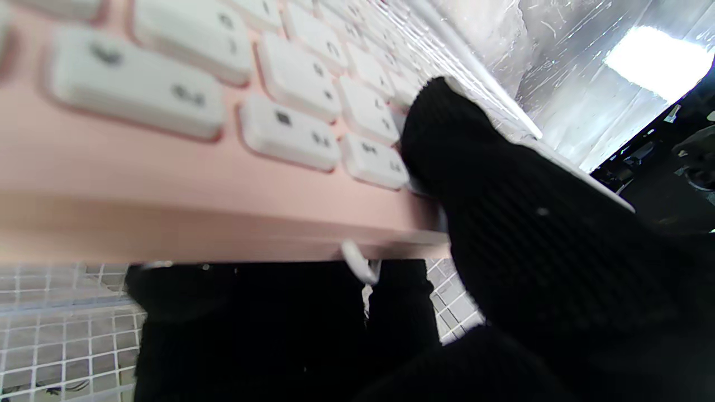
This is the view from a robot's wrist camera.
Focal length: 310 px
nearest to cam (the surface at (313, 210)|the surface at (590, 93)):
The surface at (313, 210)
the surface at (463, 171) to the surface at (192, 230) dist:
2.2 in
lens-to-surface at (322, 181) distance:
2.6 in
